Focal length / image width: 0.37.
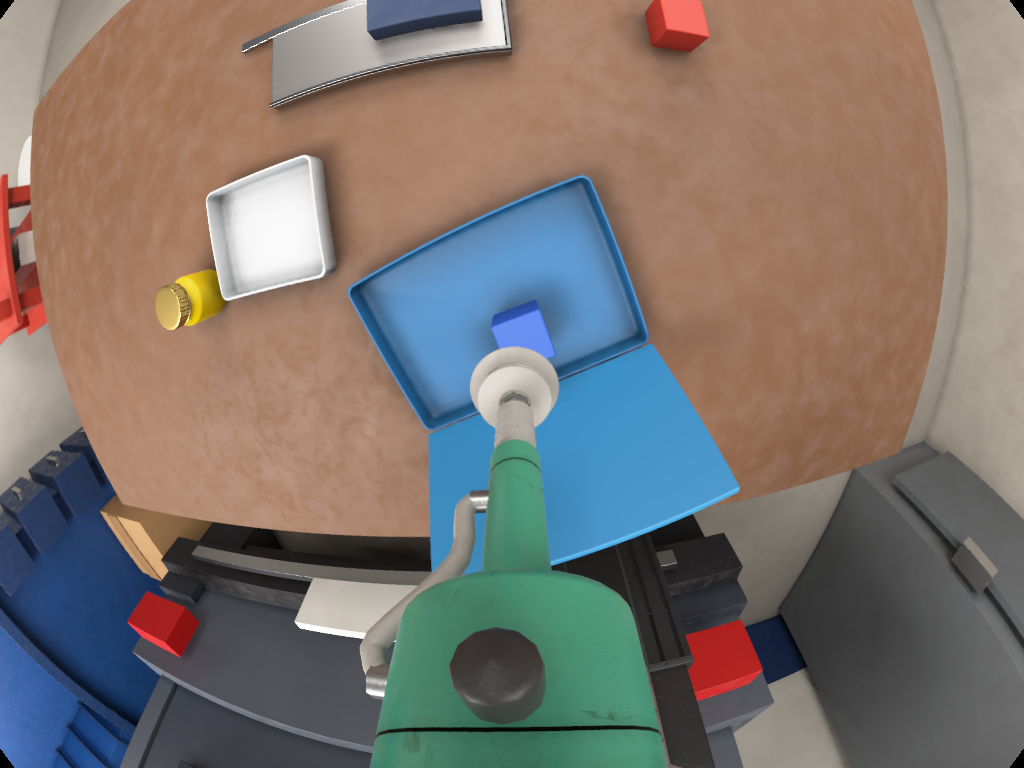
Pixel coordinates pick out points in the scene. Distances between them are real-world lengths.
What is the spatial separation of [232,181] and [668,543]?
1.556 meters

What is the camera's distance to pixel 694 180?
0.327 m

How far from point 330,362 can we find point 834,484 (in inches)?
94.43

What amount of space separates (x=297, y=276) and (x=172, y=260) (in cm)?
22.4

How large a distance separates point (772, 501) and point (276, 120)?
2.213 metres

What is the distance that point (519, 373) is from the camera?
171 millimetres

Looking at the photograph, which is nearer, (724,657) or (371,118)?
(371,118)

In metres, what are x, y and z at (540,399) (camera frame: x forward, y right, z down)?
(0.176, 0.013, 0.007)

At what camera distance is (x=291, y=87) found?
0.868ft

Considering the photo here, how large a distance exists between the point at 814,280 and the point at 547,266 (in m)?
0.352

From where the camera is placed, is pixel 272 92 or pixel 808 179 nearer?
pixel 272 92

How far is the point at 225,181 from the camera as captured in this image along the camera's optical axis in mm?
312

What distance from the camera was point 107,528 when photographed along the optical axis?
3.608 ft

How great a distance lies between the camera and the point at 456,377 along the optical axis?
0.414m

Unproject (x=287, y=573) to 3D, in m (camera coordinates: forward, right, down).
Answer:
(1.071, -0.802, 0.677)

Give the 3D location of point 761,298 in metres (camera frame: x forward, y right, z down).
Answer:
(0.377, 0.298, -0.102)

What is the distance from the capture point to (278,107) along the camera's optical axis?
27.7 cm

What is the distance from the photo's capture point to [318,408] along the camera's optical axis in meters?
0.433

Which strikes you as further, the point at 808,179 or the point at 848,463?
the point at 848,463

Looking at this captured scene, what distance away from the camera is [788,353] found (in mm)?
405

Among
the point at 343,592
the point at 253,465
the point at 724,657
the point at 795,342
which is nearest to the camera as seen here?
the point at 795,342

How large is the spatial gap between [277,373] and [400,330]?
0.182 meters

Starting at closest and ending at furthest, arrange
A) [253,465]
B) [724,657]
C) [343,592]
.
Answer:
[253,465]
[724,657]
[343,592]
